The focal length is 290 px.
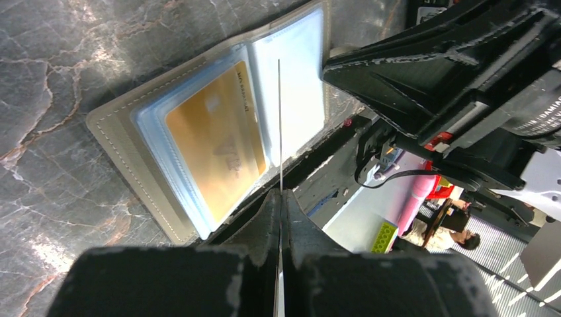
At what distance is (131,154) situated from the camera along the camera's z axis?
0.135 meters

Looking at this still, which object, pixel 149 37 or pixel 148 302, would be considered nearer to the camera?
pixel 148 302

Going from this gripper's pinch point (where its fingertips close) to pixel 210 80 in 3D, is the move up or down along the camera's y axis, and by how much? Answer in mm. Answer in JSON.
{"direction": "up", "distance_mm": 56}

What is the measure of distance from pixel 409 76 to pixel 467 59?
0.115 feet

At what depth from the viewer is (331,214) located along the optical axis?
375 millimetres

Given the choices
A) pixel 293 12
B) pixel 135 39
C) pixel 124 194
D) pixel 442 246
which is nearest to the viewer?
pixel 135 39

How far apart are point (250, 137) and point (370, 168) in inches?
9.83

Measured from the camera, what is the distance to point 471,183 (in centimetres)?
32.6

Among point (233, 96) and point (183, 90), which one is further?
point (233, 96)

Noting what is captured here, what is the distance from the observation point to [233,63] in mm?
145

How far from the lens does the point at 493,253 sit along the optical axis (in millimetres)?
3831

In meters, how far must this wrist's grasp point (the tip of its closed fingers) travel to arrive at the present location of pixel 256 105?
0.058

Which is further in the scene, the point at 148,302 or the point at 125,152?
the point at 125,152

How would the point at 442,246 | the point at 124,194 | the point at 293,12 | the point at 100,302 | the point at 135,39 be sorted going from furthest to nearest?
the point at 442,246 > the point at 293,12 > the point at 124,194 > the point at 135,39 > the point at 100,302

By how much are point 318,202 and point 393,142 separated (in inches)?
5.90

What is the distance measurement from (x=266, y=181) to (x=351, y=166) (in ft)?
0.498

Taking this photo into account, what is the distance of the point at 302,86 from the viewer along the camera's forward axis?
20.0cm

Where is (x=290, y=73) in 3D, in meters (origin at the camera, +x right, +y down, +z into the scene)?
(0.004, -0.056, 0.184)

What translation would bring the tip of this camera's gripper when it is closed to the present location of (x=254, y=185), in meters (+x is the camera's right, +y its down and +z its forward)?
(-0.020, 0.000, 0.057)

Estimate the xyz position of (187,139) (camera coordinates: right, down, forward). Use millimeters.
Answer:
(-47, -10, 138)

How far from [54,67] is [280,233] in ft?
0.321

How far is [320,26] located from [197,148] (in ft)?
0.371

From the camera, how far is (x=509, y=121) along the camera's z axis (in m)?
0.171

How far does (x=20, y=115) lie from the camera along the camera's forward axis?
0.324ft

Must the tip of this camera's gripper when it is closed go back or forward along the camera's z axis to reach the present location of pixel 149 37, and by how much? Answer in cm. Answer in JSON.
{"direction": "back", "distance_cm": 3.1}

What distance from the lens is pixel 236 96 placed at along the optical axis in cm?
15.5

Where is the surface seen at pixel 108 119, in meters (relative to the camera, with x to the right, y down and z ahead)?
(-0.075, -0.017, 0.121)
